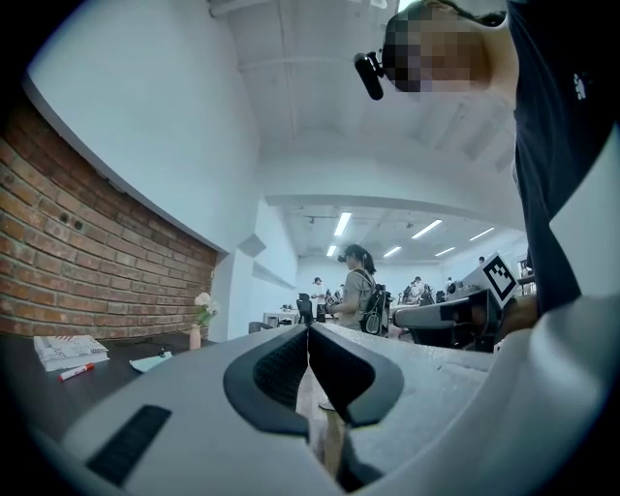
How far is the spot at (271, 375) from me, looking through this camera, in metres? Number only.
0.063
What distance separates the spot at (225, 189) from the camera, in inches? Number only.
43.0
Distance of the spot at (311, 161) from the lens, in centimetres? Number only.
165.6
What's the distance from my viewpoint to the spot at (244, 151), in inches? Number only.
52.4
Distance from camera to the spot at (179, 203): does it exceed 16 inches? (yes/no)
Yes.
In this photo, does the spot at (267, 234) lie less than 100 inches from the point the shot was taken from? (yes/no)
Yes.
